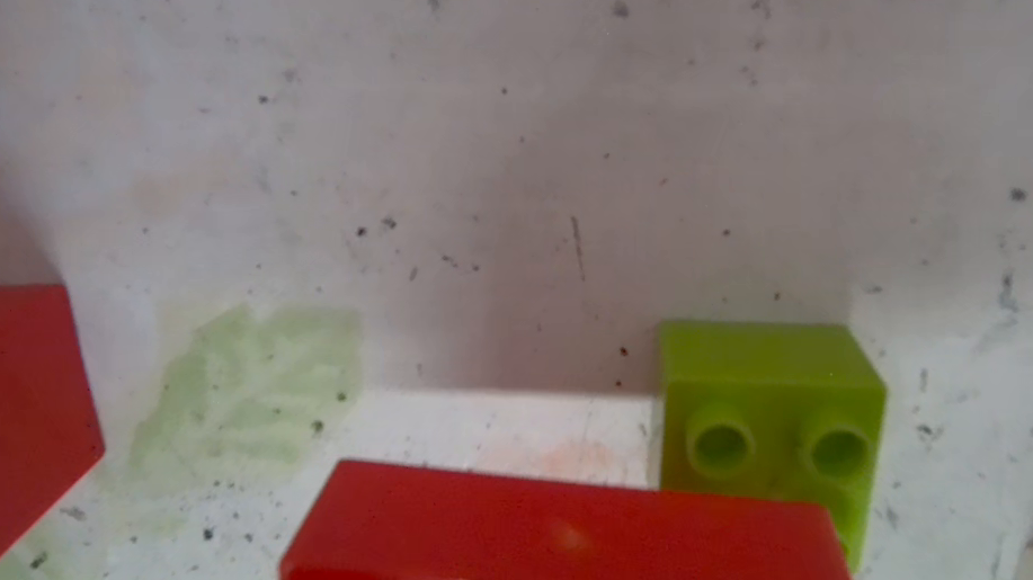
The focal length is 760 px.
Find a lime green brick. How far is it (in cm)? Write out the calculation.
Pixel: (776, 391)
Edges: (663, 441), (877, 446)
Size in the image = sqrt((877 - 663)**2 + (446 - 441)**2) = 214 px
Real size ~ 3.1 cm
Distance from the camera = focal length * real size / size in the image = 760 * 3.1 / 214 = 11.0 cm
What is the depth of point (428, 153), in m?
0.120
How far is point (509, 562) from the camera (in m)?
0.084
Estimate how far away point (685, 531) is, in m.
0.089
